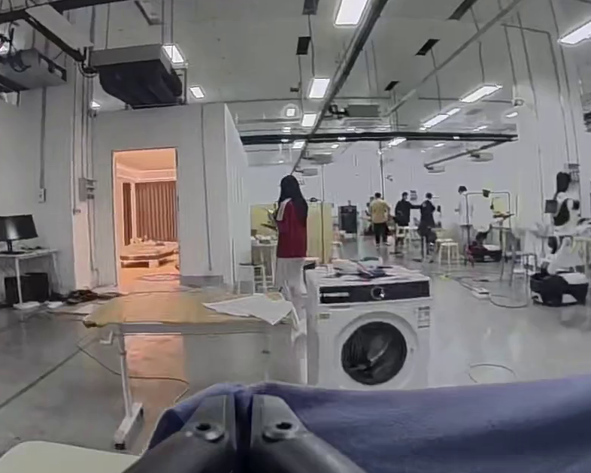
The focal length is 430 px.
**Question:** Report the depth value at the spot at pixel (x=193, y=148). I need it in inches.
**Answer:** ~272.8 inches

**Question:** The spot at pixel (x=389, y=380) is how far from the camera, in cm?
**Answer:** ~216.7 centimetres

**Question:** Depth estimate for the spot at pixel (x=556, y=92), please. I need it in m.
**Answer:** ~6.527 metres

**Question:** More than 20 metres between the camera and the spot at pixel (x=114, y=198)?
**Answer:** no

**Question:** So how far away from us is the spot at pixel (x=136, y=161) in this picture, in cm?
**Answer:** ~710.6 centimetres

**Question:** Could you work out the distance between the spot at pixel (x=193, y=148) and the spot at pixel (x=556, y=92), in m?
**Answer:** ~6.569 metres

